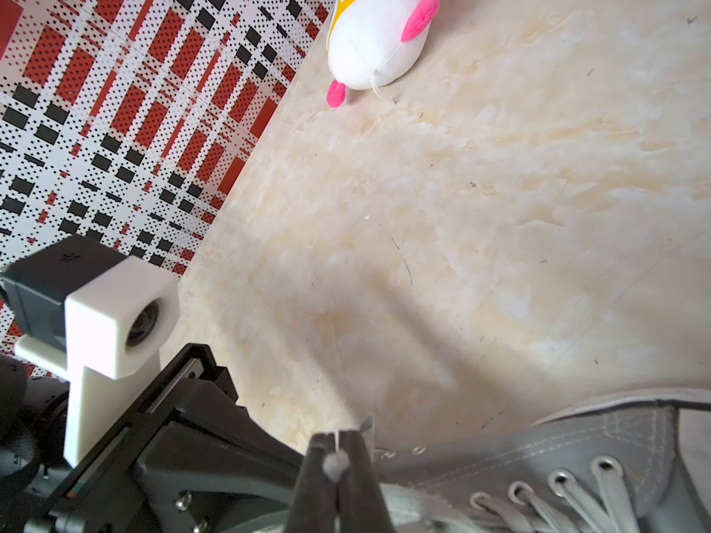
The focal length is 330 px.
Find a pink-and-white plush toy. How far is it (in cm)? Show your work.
Pixel: (379, 35)
Endpoints: (327, 44), (425, 44)
Span in pixels = 425 − 327 = 98 px
Actual span ≈ 9.5 cm
Distance = focal length × actual span / span in pixels = 330 × 9.5 / 98 = 32.0 cm
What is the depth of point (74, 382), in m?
0.121
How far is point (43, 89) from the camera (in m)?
0.441
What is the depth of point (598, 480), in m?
0.126
